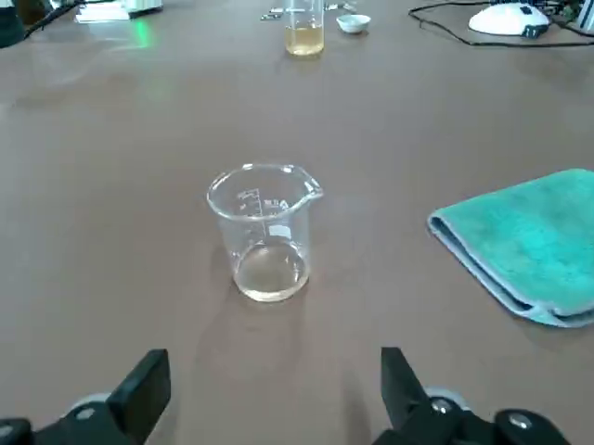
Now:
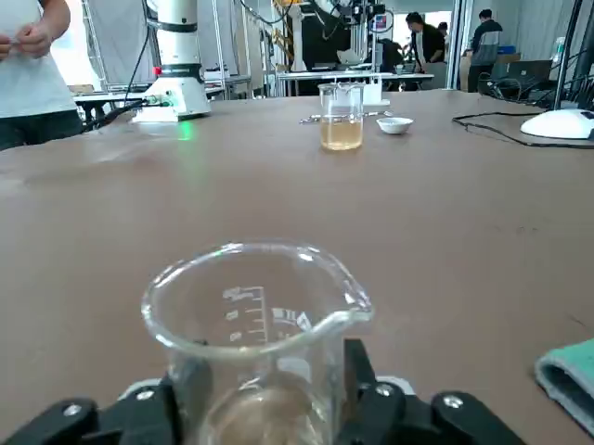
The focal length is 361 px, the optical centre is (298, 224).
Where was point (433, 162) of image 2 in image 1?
[386, 66]
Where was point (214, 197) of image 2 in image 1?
[199, 112]
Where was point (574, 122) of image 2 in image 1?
[513, 18]
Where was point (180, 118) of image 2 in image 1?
[131, 15]
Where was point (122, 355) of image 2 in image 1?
[175, 235]
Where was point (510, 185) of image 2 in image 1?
[444, 89]
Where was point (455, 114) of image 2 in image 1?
[411, 7]
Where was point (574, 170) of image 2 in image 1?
[499, 70]
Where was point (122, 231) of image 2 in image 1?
[131, 148]
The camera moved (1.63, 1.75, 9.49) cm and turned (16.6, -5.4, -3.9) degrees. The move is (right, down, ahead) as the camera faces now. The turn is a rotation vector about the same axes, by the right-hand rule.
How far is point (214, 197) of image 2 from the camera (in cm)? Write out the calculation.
Match in image 1: (199, 112)
Lens distortion: small
With the camera's turn undone = (199, 112) rotated by (-16.6, 5.4, 3.9) degrees = (242, 216)
Disparity in x = 242 − 214 = 28 px
Pixels from centre = 242 − 298 = -56 px
Depth = (focal length × move right − pixels from centre × move ahead) / disparity = (361 × 1.63 − (-56) × 9.49) / 28 = (588.43 − (-531.44)) / 28 = 1119.87 / 28 = 40.0 cm
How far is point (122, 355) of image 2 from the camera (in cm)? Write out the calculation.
Match in image 1: (175, 235)
Lens distortion: small
With the camera's turn undone = (175, 235) rotated by (-16.6, 5.4, 3.9) degrees = (203, 334)
Disparity in x = 203 − 122 = 81 px
Pixels from centre = 203 − 298 = -95 px
Depth = (focal length × move right − pixels from centre × move ahead) / disparity = (361 × 1.63 − (-95) × 9.49) / 81 = (588.43 − (-901.55)) / 81 = 1489.98 / 81 = 18.4 cm
